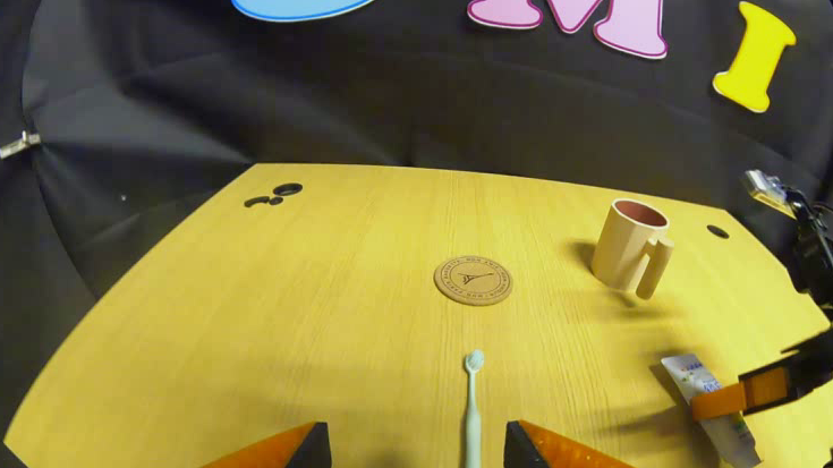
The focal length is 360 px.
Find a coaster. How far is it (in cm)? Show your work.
Position in the image: (473, 280)
Endpoints: (434, 281), (511, 281)
Size in pixels = 511 - 434 = 77 px
True size ≈ 8.9 cm
Depth = focal length × true size / size in pixels = 360 × 8.9 / 77 = 41.6 cm
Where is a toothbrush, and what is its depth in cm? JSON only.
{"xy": [472, 442], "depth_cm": 23.4}
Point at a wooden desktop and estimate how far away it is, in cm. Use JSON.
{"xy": [239, 329], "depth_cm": 32.1}
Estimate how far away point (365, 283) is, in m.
0.39
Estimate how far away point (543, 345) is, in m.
0.32
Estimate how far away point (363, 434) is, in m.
0.24
